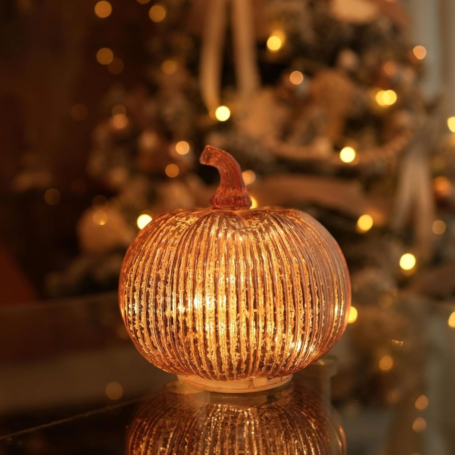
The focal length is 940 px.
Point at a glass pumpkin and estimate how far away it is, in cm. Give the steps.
Location: (233, 289)
Edges: (120, 284), (349, 295)
Size in the image = √((349 - 120)² + (295 - 284)²) = 229 px
Physical size ≈ 14.4 cm
Distance = focal length × physical size / size in the image = 940 × 14.4 / 229 = 59.1 cm
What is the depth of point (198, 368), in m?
0.591
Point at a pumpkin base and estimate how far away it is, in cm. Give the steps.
Location: (234, 383)
Edges: (178, 379), (286, 383)
Size in the image = √((286 - 178)² + (383 - 379)²) = 108 px
Physical size ≈ 7.1 cm
Distance = focal length × physical size / size in the image = 940 × 7.1 / 108 = 61.8 cm
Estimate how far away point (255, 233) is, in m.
0.590
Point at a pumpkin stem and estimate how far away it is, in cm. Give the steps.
Location: (228, 179)
Edges: (211, 145), (239, 209)
Size in the image = √((239 - 211)² + (209 - 145)²) = 70 px
Physical size ≈ 4.6 cm
Distance = focal length × physical size / size in the image = 940 × 4.6 / 70 = 61.8 cm
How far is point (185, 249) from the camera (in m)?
0.589
